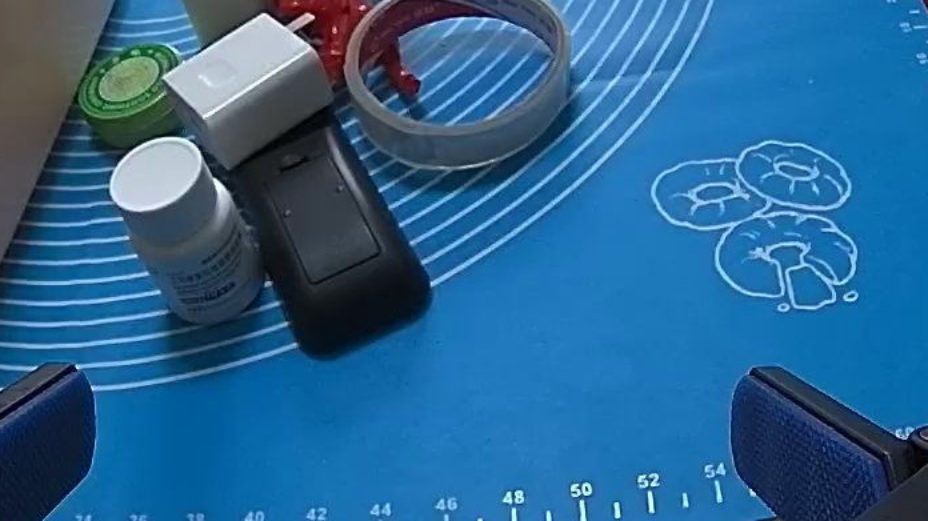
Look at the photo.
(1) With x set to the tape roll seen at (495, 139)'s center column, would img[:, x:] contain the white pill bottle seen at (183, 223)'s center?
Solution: no
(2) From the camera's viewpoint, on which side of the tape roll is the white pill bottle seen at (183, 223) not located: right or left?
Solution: right
